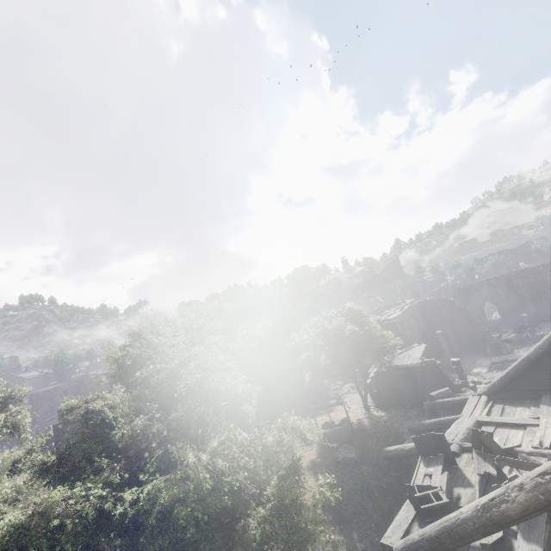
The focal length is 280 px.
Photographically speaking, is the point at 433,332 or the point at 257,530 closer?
the point at 257,530

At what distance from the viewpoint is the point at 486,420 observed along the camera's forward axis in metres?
10.2

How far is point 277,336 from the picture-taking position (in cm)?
2464

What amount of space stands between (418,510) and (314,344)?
1408 centimetres

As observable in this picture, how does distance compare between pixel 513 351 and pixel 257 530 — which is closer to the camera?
pixel 257 530

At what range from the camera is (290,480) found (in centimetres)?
641

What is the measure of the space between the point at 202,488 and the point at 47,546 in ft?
8.89

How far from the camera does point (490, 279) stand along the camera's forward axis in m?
38.3

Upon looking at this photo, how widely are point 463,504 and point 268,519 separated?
476 centimetres

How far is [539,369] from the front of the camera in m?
11.0

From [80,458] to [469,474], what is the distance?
10.1m

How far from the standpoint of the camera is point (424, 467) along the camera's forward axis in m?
8.31

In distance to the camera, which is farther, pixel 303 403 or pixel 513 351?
pixel 513 351

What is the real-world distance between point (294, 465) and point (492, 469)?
5.29 m

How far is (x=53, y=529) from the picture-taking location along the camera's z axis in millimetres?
4578

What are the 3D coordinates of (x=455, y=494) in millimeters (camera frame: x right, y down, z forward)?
(4729, 5772, 7258)

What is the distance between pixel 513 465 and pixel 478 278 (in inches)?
3102

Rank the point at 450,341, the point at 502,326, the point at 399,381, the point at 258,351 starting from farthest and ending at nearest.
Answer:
the point at 502,326, the point at 450,341, the point at 258,351, the point at 399,381

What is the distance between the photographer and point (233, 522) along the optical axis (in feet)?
21.4

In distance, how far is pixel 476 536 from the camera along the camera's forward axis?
4727 mm

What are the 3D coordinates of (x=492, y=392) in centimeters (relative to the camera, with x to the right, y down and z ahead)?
(938, 505, 1194)

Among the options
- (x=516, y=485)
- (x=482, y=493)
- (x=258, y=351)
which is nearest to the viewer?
(x=516, y=485)

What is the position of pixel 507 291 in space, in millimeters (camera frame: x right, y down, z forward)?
(31319, 2150, 37188)
